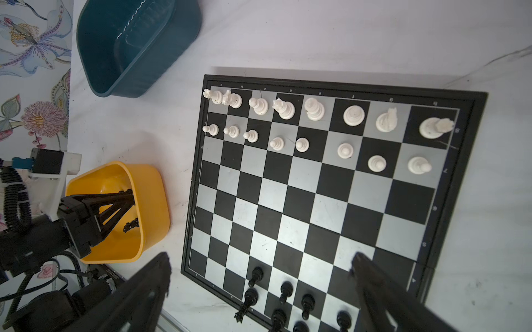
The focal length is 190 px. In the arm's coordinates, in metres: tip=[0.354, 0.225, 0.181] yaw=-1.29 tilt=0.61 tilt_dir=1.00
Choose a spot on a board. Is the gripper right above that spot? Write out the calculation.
Board: at (287, 201)
Spot straight below the gripper: (307, 198)
Error right in the picture ≈ -0.026 m
Error up in the picture ≈ -0.006 m
Picture right, in the arm's axes = (cos(yaw), sin(yaw)) = (cos(-1.29), sin(-1.29)) = (0.277, -0.961)
Picture up, in the arm's axes = (-sin(yaw), cos(yaw)) = (0.961, 0.277)
Move = error right × picture right + error up × picture up = -0.026 × (0.277, -0.961) + (-0.006) × (0.961, 0.277) = (-0.013, 0.023) m
New position = tip + move = (0.354, 0.225) + (-0.013, 0.023) = (0.341, 0.248) m
Length of the move = √((-0.013)² + 0.023²) = 0.026 m
Lined up (within 0.02 m)? 0.026 ≥ 0.02, so no
